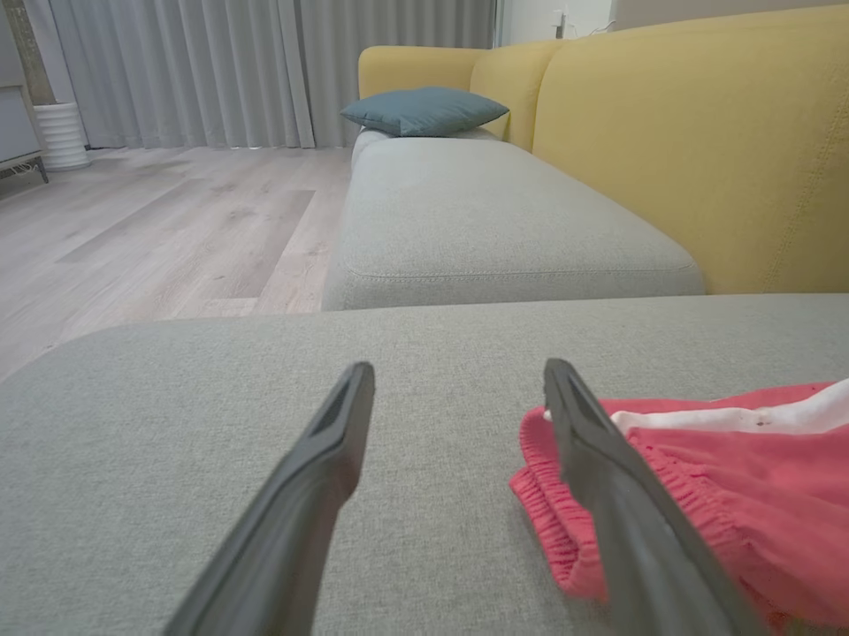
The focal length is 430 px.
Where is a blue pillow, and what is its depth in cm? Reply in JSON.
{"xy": [434, 111], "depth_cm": 153.1}
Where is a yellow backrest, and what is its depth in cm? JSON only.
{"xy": [788, 131], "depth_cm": 53.8}
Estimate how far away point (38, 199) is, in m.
1.99
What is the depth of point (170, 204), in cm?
196.2
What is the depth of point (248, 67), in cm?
305.6
